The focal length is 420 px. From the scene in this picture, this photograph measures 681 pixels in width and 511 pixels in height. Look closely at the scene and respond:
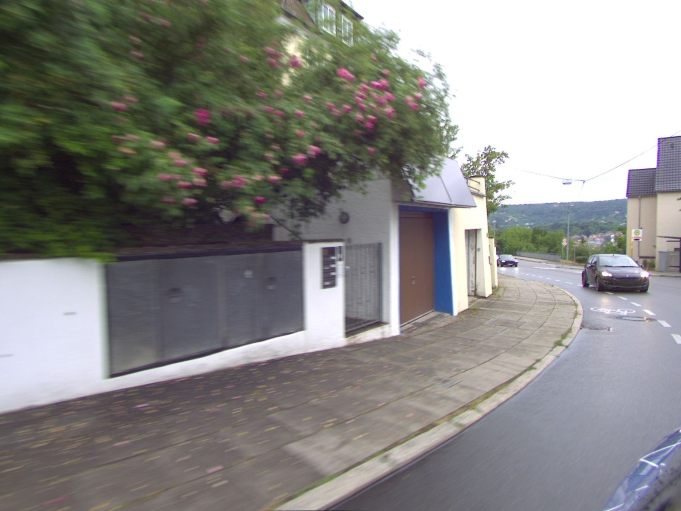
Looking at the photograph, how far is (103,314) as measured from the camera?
3917 millimetres

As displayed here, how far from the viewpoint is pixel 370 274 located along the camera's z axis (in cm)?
743

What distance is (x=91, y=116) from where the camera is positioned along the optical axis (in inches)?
131

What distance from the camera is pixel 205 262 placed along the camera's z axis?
4.65m

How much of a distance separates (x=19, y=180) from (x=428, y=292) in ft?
25.9

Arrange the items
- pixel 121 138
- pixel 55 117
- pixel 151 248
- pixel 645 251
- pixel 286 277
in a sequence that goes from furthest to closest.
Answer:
pixel 645 251
pixel 286 277
pixel 151 248
pixel 121 138
pixel 55 117

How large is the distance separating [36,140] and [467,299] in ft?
37.5

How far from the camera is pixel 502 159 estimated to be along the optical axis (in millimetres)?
19567

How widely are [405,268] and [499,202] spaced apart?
1461 cm

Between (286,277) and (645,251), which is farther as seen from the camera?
(645,251)

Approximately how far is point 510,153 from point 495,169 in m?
1.15

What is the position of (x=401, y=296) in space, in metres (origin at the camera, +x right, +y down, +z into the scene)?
(1.17, 0.77, 8.36)

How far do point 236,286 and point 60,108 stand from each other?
256 cm

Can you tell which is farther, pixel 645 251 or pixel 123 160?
pixel 645 251

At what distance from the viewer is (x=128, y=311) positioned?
403cm

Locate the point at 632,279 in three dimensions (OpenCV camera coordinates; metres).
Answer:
(11.09, 0.88, 16.84)

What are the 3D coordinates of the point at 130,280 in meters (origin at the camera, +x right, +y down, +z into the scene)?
(-2.07, 0.24, 4.06)

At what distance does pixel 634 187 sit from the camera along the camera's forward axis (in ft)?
142

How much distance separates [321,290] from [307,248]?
25.3 inches

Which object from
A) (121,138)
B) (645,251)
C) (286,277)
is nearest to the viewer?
(121,138)

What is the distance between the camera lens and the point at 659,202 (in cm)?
4222

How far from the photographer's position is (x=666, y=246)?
38.0 metres

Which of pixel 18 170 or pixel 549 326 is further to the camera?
pixel 549 326
